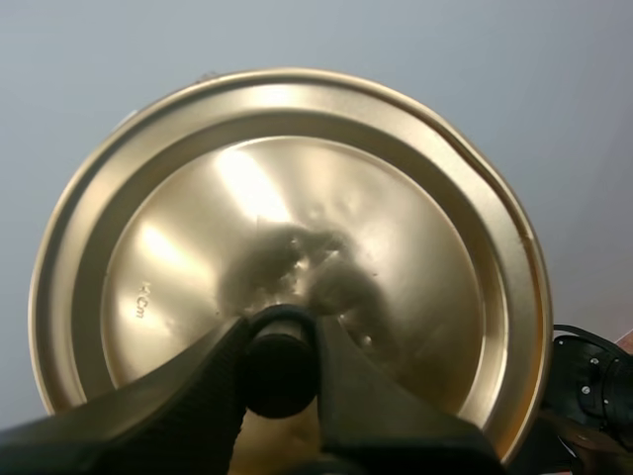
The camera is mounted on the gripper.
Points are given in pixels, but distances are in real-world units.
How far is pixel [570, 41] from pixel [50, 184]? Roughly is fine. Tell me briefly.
Approximately 479 mm.
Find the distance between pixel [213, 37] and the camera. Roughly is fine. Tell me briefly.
Depth: 294 mm.
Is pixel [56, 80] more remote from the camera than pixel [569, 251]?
No.
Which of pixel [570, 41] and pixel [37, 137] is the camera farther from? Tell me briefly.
Pixel [570, 41] is further away.
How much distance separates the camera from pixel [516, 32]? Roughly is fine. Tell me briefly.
Somewhere near 343 mm.
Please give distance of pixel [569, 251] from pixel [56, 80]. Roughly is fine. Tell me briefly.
That's roughly 548 mm.
